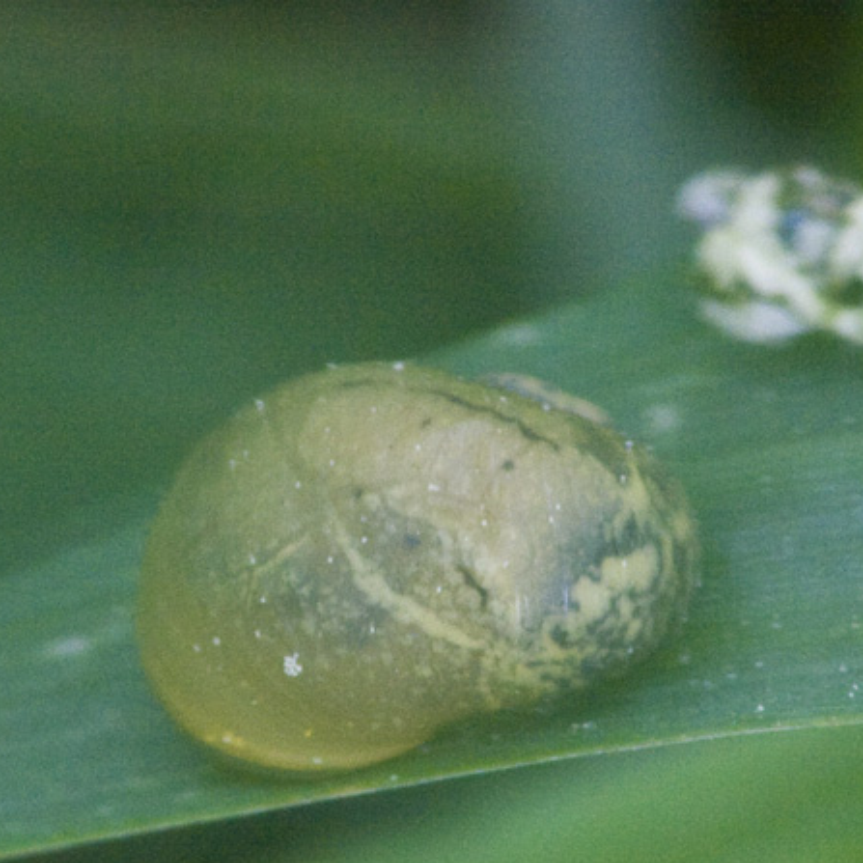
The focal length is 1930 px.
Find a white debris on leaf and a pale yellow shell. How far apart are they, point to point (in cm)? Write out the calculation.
White debris on leaf: at (821, 255), depth ≈ 4.3 cm
Pale yellow shell: at (404, 564), depth ≈ 3.8 cm
Offset across the image ≈ 1.1 cm
Depth offset = 4.3 − 3.8 = 0.5 cm
Total distance = √(offset across the image² + depth offset²) = √(1.1² + 0.5²) = 1.2 cm
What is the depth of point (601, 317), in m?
0.044
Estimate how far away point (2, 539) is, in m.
0.056
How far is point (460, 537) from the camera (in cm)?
3.8
